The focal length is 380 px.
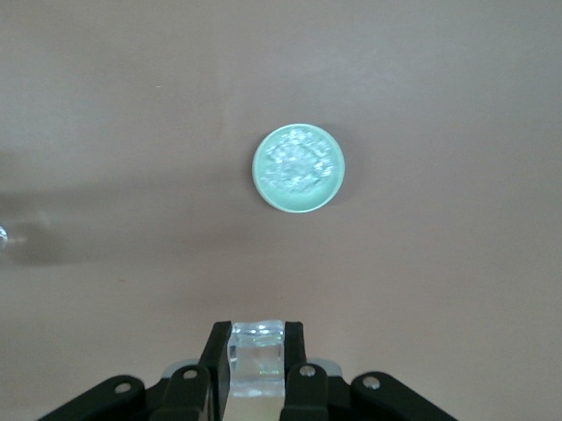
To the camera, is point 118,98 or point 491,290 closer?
point 118,98

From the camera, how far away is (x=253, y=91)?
1.913 ft

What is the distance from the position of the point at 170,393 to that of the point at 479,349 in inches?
28.47

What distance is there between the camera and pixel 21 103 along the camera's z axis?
23.53 inches

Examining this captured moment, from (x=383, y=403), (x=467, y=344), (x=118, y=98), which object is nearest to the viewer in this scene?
(x=383, y=403)

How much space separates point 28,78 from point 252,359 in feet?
2.122

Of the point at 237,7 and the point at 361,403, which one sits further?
the point at 237,7

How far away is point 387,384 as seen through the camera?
107mm

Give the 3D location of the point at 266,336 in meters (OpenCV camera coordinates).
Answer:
(-0.006, 0.051, 0.152)

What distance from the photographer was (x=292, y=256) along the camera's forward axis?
647 millimetres

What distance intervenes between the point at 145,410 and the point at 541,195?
0.686 meters

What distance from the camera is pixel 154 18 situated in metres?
0.561

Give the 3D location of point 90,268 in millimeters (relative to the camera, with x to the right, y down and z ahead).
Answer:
(-341, 104, 666)

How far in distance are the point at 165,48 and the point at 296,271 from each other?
0.420 meters

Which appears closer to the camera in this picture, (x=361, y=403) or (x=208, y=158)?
(x=361, y=403)

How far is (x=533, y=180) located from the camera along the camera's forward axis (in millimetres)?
600

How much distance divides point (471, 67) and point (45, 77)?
2.181 feet

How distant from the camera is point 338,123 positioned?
0.589 meters

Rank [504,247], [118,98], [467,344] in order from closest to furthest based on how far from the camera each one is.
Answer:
1. [118,98]
2. [504,247]
3. [467,344]

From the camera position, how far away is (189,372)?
11.7 centimetres

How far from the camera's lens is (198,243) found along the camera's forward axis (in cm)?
64.8

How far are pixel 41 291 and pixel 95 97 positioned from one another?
0.368 meters

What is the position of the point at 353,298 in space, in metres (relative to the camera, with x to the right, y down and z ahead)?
(0.129, 0.156, 0.662)
